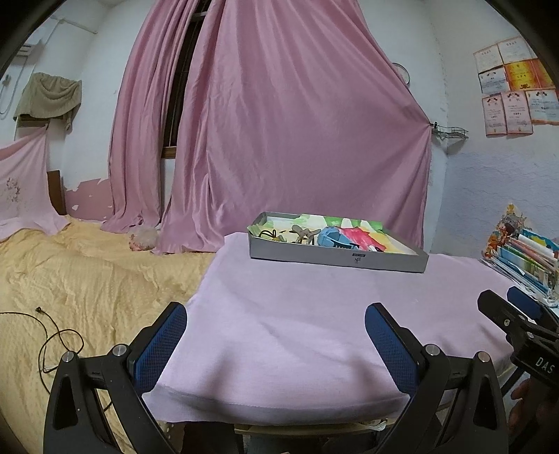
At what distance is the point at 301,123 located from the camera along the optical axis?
1053mm

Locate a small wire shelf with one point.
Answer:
(451, 132)

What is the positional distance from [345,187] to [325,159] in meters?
0.192

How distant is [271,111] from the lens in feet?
3.377

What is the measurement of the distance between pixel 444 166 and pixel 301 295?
1.622 meters

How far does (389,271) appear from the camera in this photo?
0.351 meters

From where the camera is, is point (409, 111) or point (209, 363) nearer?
point (209, 363)

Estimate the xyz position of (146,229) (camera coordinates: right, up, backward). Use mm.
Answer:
(-818, 85, -1176)

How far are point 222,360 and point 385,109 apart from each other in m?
1.418

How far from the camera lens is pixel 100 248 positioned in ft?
3.210

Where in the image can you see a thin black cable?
(57, 332)

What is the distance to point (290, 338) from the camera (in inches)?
7.35

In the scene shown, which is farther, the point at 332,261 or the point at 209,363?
the point at 332,261

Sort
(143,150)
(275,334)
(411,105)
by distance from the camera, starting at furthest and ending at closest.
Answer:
(143,150) → (411,105) → (275,334)

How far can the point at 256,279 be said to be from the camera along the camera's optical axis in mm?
286

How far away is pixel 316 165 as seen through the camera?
1113mm

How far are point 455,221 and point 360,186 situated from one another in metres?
0.761

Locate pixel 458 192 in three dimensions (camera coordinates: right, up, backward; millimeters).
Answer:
(1239, 346, -1047)

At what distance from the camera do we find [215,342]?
17.0cm

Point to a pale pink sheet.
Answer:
[24,189]
